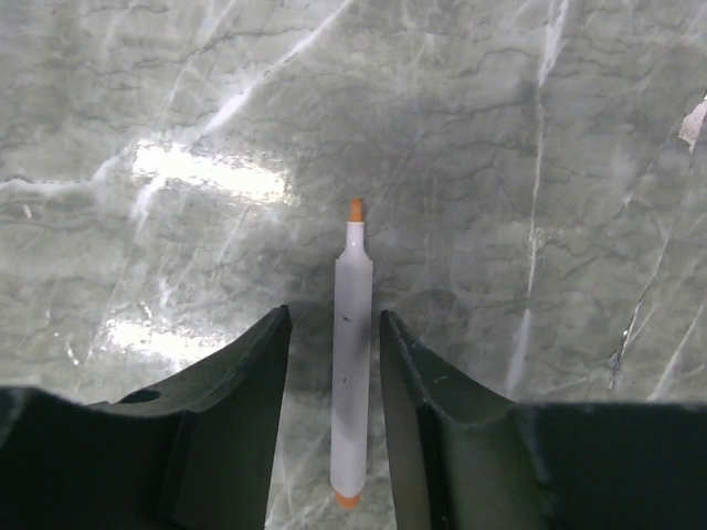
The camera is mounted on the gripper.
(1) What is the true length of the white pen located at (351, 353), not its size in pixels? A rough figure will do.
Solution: 12cm.
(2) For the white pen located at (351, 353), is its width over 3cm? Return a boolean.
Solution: False
